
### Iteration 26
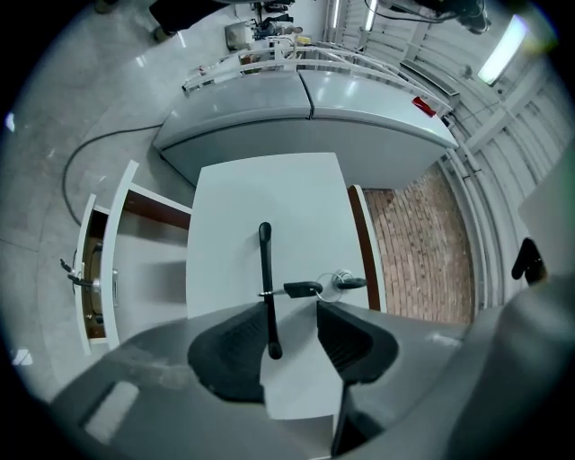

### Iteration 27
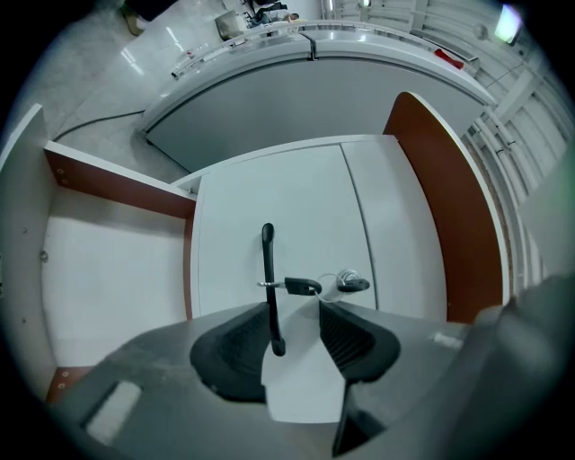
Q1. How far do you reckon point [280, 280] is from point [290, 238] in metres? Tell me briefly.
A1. About 0.036 meters.

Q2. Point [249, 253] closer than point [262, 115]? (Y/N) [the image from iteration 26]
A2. Y.

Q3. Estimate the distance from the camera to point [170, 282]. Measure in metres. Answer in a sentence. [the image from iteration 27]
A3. The depth is 0.206 meters.

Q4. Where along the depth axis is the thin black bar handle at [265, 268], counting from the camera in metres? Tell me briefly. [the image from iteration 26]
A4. 0.125 meters, roughly.

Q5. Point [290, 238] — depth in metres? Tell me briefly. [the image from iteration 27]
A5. 0.115 meters or so.

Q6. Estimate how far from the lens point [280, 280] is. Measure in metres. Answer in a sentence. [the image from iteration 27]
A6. It's 0.109 meters away.

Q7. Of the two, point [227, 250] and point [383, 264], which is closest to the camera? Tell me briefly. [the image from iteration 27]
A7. Looks like point [383, 264].

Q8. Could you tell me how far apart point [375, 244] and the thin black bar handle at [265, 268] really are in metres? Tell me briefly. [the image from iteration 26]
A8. Best guess: 0.211 meters.

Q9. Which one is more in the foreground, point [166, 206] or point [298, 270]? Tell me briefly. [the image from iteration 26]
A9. Point [298, 270], it seems.

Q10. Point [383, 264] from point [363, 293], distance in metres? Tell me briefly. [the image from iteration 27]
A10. Best guess: 0.029 meters.

